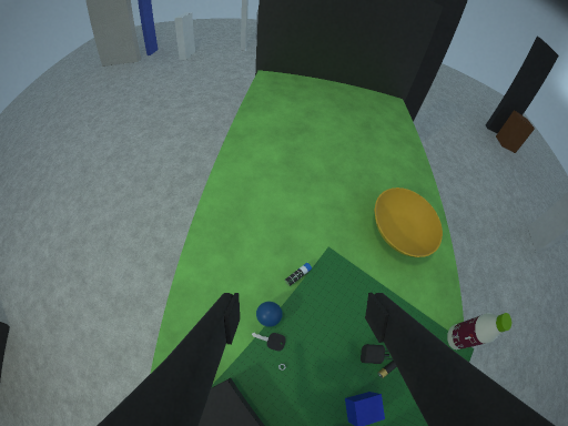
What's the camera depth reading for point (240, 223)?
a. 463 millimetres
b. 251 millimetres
a
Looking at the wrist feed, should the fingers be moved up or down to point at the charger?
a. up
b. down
b
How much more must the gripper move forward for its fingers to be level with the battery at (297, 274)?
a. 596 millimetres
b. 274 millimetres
b
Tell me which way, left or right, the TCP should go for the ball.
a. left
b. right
a
